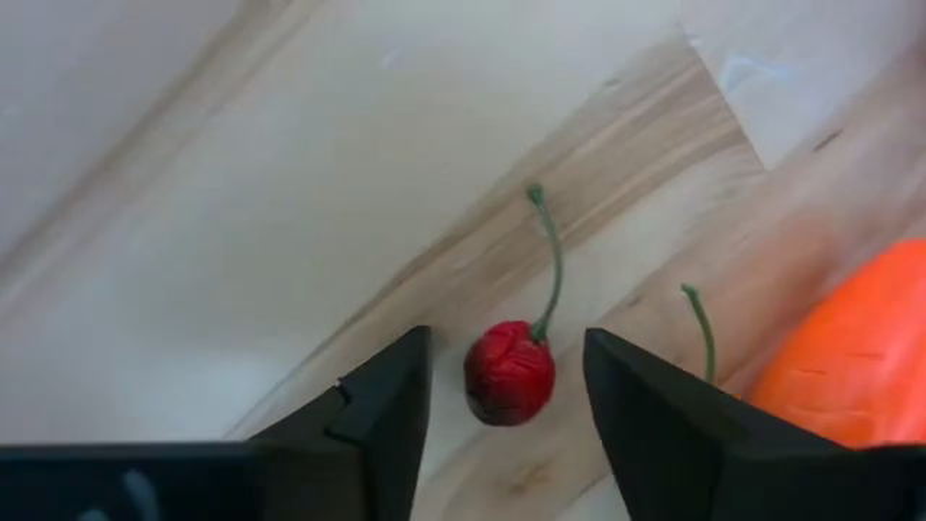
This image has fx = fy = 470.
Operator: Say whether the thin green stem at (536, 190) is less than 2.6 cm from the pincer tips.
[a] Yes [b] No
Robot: b
